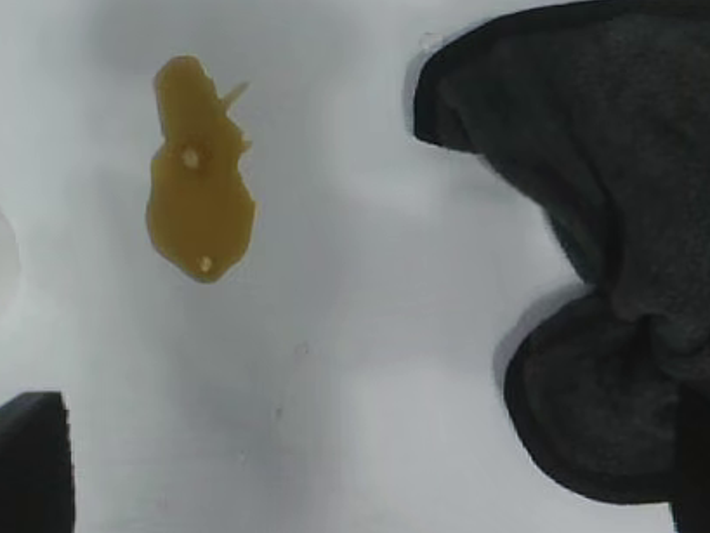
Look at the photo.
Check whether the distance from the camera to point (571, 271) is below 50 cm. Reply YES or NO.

YES

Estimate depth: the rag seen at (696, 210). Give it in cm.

Depth: 25.0 cm.

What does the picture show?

A brownish-yellow spill and a dark grey cloth on a white surface, with black gripper parts at the lower edges.

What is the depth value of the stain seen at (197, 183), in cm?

31.1 cm, roughly.

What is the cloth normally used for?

It is normally used for wiping and cleaning surfaces.

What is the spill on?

A white surface

